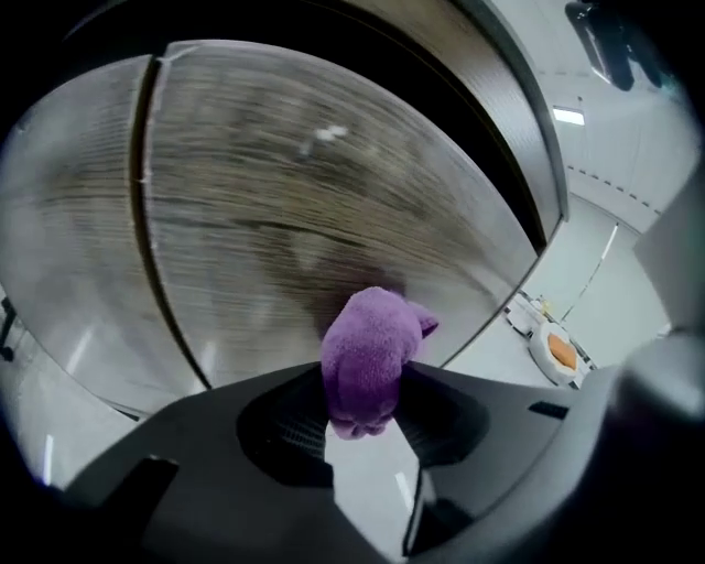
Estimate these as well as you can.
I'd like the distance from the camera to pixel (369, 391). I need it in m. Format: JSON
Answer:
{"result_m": 0.072}
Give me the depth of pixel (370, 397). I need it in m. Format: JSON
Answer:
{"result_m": 0.072}
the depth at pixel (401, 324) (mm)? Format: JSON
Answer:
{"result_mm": 85}
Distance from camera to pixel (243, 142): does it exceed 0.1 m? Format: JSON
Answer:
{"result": false}
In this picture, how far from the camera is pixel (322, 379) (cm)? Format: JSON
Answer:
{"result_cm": 8.1}
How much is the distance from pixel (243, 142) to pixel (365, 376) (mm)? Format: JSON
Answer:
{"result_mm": 110}
